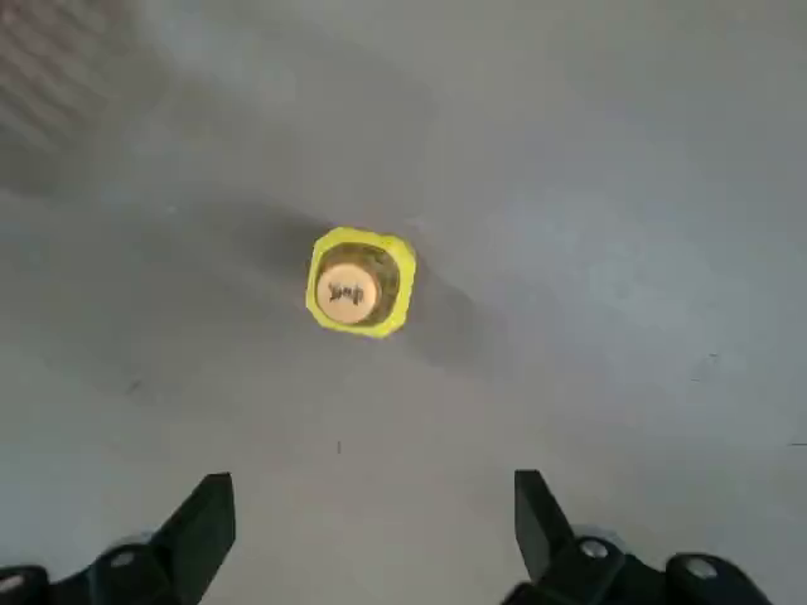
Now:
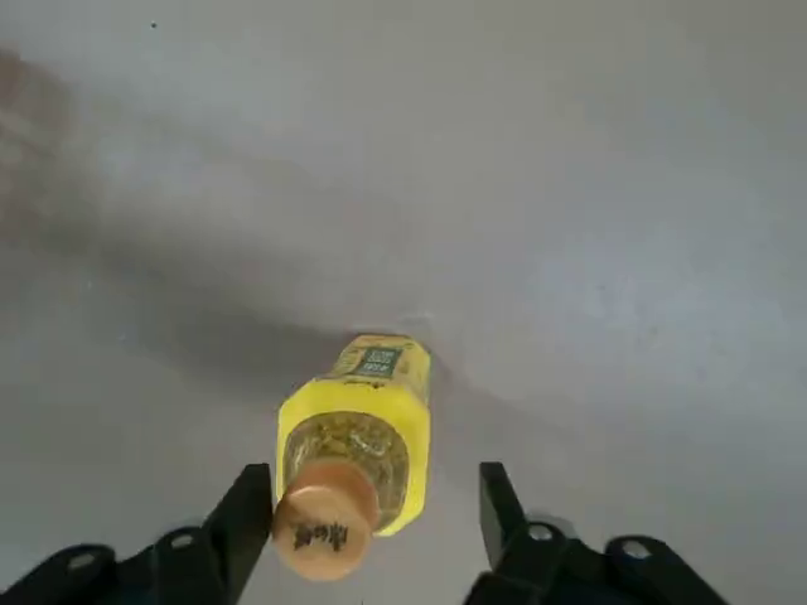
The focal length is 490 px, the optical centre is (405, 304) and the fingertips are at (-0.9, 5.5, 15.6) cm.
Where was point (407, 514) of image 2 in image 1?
[394, 320]
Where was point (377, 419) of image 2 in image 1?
[385, 251]
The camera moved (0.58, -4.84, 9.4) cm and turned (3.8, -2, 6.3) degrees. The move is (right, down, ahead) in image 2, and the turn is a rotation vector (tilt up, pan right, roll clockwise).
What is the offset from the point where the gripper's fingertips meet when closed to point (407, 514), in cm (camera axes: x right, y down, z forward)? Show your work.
Same point in image 1: (394, 320)
Lens distortion: small
Without the rotation = (394, 320) rotated by (-3.8, 2, -6.3) degrees = (415, 353)
Disparity in y = 353 − 514 = -161 px
Pixels from centre = 353 − 304 = 49 px
Depth = (focal length × move down − pixels from centre × move ahead) ÷ disparity = (490 × (-4.84) − 49 × 9.4) ÷ (-161) = (-2371.6 − 460.6) ÷ (-161) = -2832.2 ÷ (-161) = 17.6 cm
Right of the camera = (x − centre x) × depth ÷ focal length = (407 − 405) × 17.6 ÷ 490 = 0.1 cm
Down from the camera = (y − centre y) × depth ÷ focal length = (514 − 304) × 17.6 ÷ 490 = 7.5 cm
From the fingertips = (right, down, depth) − fingertips = (0.1, 7.5, 17.6) − (-0.9, 5.5, 15.6) = (1.0, 2.0, 2.0) cm
Between the fingers? no
